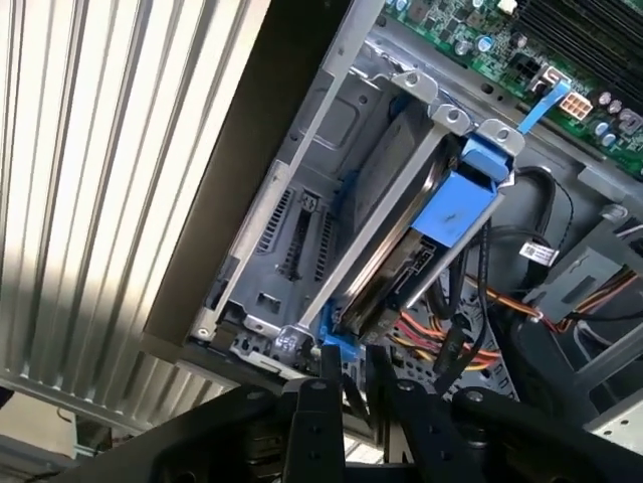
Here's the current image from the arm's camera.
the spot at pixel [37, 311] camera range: 425 mm
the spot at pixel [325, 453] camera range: 78 mm
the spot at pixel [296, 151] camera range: 134 mm
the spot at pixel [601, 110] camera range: 254 mm
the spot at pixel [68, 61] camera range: 290 mm
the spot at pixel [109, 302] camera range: 404 mm
